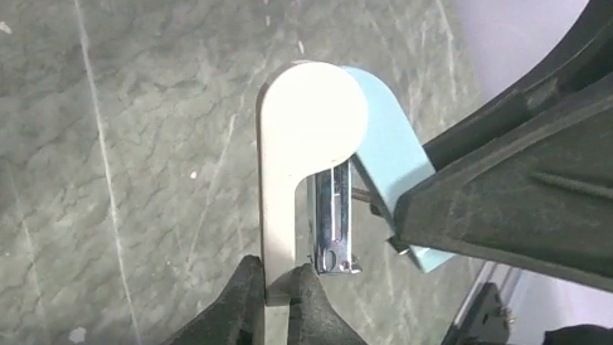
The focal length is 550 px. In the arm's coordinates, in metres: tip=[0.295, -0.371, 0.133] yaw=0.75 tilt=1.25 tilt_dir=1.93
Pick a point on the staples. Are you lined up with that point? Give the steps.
Staples: pixel (332, 226)
Where the gripper would land if lowered straight down: (68, 284)
Gap right in the image ≈ 0.001 m
Gap up in the image ≈ 0.011 m
Image right, in the arm's axes = (cos(yaw), sin(yaw)) = (cos(0.75), sin(0.75)) = (0.732, 0.682)
Image up, in the arm's axes = (-sin(yaw), cos(yaw)) = (-0.682, 0.732)
Move = gap right × image right + gap up × image up = 0.001 × (0.732, 0.682) + 0.011 × (-0.682, 0.732) = (-0.007, 0.009) m
New position = tip + move = (0.295, -0.371) + (-0.007, 0.009) = (0.288, -0.362) m
Length of the move = √((-0.007)² + 0.009²) = 0.011 m
Lined up (within 0.02 m)? 0.011 < 0.02, so yes
